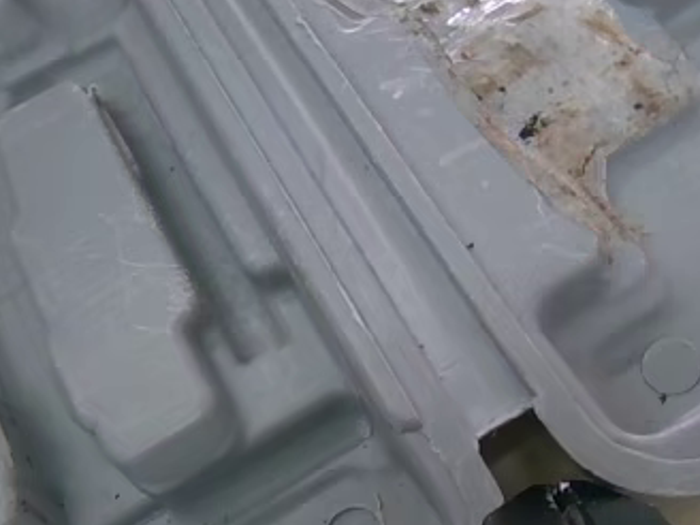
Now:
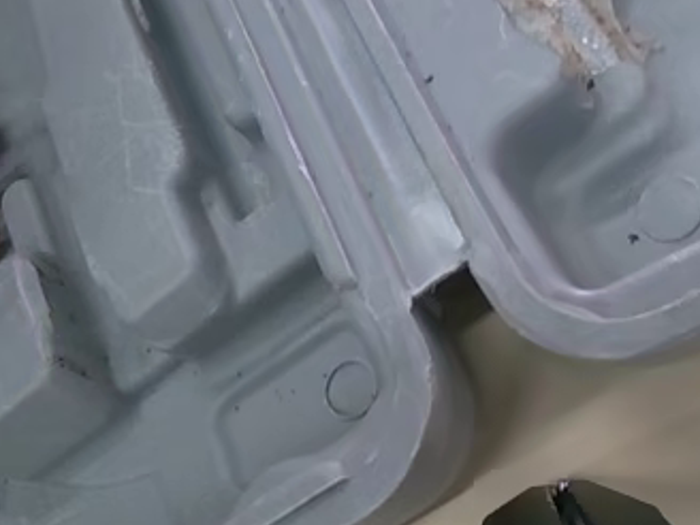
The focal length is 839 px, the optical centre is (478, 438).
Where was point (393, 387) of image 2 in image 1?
moved
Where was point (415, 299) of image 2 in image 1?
moved
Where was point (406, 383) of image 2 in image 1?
moved
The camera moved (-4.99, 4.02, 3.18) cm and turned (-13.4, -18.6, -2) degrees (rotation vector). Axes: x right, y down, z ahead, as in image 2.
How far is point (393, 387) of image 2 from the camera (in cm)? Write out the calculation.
Match in image 1: it moved, so can't triangulate
Depth: about 9.2 cm
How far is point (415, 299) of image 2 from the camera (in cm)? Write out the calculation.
Match in image 1: it moved, so can't triangulate
Depth: about 9.4 cm
